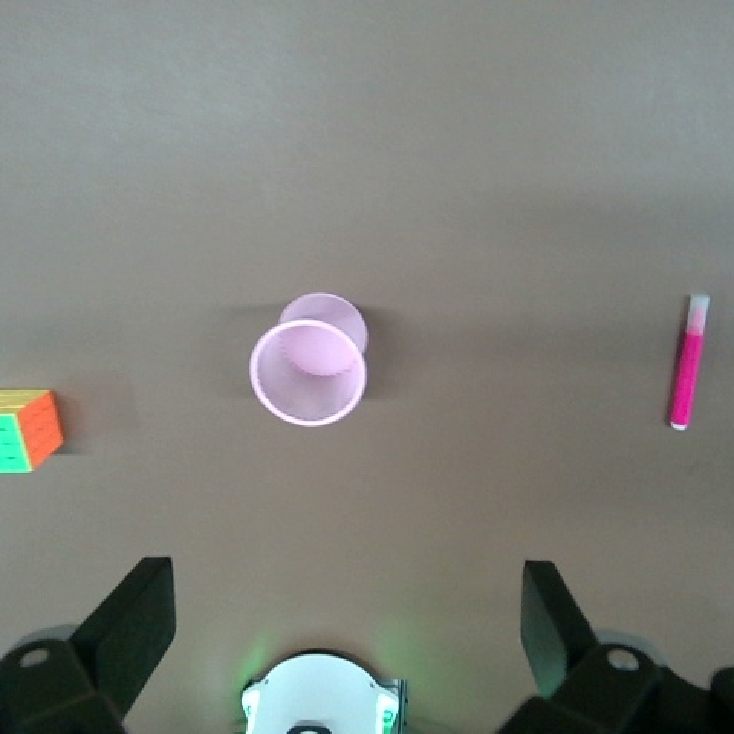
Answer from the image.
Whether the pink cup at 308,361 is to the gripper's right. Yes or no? no
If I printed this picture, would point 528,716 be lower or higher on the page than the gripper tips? lower
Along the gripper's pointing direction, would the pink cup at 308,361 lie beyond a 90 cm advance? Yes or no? no
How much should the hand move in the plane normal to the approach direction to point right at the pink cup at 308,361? 6.3 cm left and 3.9 cm up
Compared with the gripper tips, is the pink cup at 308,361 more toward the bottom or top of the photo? top
